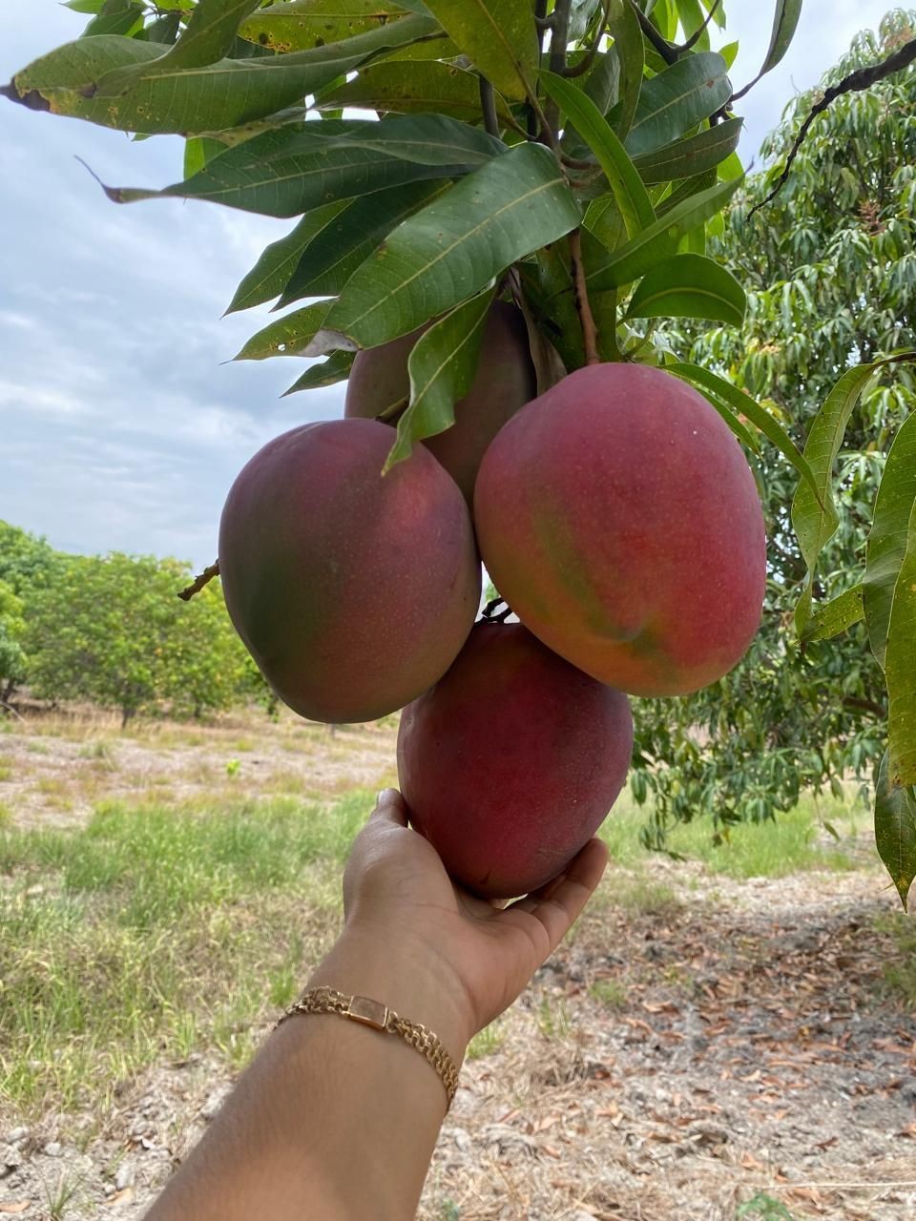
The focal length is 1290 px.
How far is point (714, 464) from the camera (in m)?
0.456
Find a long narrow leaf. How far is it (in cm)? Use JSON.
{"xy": [821, 465], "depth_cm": 60.8}
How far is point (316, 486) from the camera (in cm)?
45.7
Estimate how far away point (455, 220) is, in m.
0.428
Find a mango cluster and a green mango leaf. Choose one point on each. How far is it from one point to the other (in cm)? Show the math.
Mango cluster: at (557, 550), depth ≈ 44.8 cm
Green mango leaf: at (193, 86), depth ≈ 44.5 cm
Difference across the image ≈ 20.4 cm
Depth difference = 44.8 - 44.5 = 0.3 cm
Total distance = √(difference across the image² + depth difference²) = √(20.4² + 0.3²) = 20.4 cm
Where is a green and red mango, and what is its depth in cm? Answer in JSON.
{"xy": [626, 530], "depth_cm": 44.3}
